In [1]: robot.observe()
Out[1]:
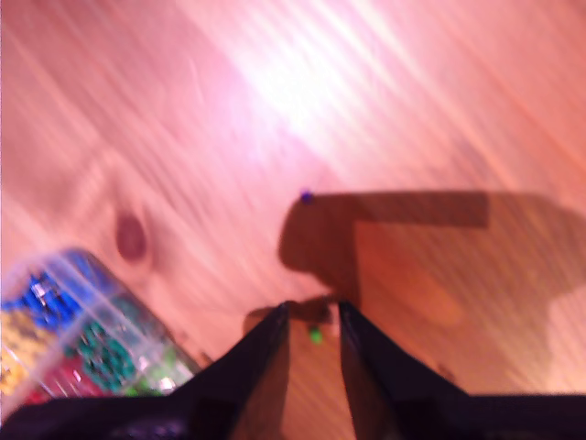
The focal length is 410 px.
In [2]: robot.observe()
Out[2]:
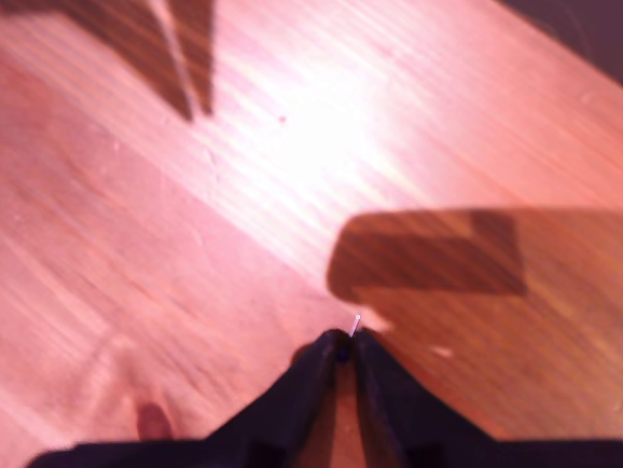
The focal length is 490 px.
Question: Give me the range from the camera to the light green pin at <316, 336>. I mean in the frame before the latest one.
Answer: About 133mm.

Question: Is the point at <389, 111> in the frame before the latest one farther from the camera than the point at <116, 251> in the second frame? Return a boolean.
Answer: False

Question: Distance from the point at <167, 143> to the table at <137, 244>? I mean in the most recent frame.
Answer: About 30mm.

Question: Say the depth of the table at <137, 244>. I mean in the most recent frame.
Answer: About 140mm.

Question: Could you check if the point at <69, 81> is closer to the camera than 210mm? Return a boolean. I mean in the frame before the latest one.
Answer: True

